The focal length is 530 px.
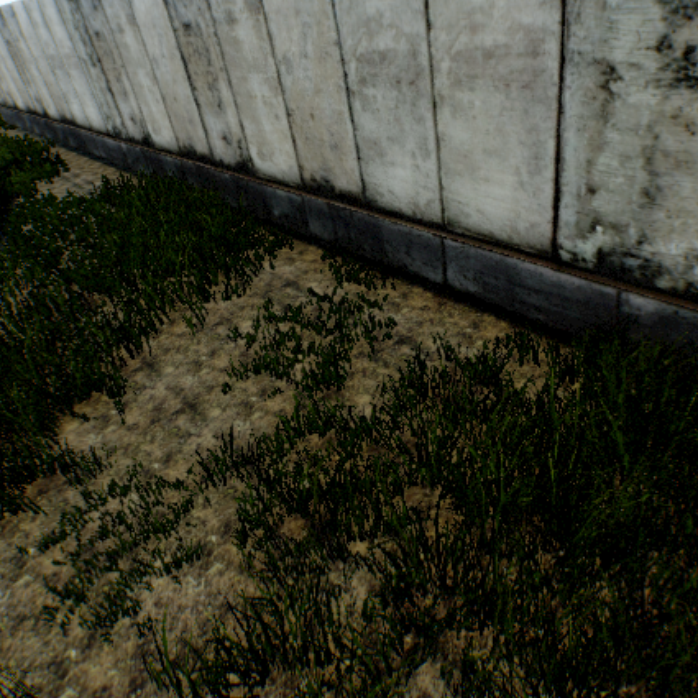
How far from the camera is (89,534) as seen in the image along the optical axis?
167 inches

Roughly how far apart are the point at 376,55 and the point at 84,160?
11.8 m

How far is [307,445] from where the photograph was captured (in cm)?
454

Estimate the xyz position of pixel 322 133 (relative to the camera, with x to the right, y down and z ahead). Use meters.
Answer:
(-0.31, -2.56, 5.95)

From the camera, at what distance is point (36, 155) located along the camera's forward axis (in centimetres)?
1409

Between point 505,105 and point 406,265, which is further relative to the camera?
point 406,265

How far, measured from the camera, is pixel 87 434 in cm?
513

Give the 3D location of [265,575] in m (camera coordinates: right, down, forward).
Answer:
(-0.50, 1.33, 3.37)

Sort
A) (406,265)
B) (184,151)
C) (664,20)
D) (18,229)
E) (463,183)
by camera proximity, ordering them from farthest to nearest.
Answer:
(18,229), (184,151), (406,265), (463,183), (664,20)

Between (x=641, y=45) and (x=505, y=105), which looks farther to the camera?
(x=505, y=105)

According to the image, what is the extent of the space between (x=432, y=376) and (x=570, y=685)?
7.33ft

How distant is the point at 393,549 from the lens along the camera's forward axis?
3.70 m

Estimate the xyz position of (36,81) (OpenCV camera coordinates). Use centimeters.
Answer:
(-861, -744, 1393)

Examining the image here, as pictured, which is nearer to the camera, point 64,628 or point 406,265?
point 64,628

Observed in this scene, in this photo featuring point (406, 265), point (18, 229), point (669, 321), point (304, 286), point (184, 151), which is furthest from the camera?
point (18, 229)

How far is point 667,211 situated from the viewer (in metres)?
3.57

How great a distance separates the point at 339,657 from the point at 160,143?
9502 millimetres

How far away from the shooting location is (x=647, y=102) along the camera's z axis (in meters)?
3.26

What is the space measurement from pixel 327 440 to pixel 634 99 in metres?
3.32

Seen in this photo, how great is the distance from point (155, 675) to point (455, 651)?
1.69 m

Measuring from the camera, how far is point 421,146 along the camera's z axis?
16.2 feet

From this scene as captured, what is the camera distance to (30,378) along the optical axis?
5418 mm

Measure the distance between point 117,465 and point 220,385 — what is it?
1141mm
